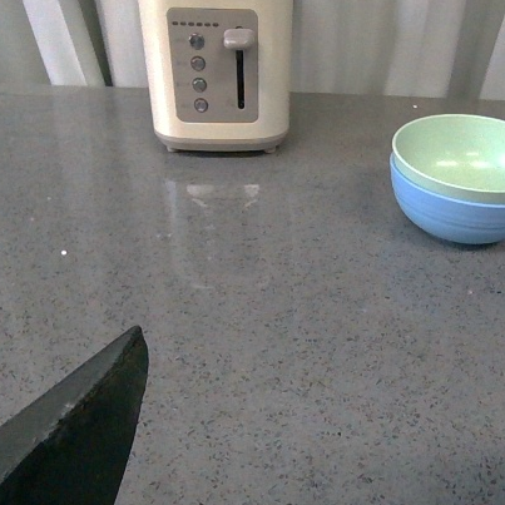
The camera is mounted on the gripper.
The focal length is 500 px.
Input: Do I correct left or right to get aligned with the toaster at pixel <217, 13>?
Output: Left, I think.
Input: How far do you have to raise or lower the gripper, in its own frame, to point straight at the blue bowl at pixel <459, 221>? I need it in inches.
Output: For the arm to point straight at the blue bowl at pixel <459, 221>, its up/down shift in the gripper's own frame is 4.3 inches down.
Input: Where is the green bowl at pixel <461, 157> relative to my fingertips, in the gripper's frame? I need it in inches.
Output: Move 5.6 inches right, 4.0 inches down and 14.9 inches forward.
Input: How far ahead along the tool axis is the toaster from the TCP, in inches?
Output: The toaster: 16.9 inches.
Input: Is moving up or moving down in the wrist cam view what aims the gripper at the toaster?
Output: The gripper should go up.
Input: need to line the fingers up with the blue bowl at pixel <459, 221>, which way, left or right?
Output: My answer: right.
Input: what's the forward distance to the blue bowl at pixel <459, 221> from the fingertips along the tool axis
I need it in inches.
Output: Still 10.4 inches.
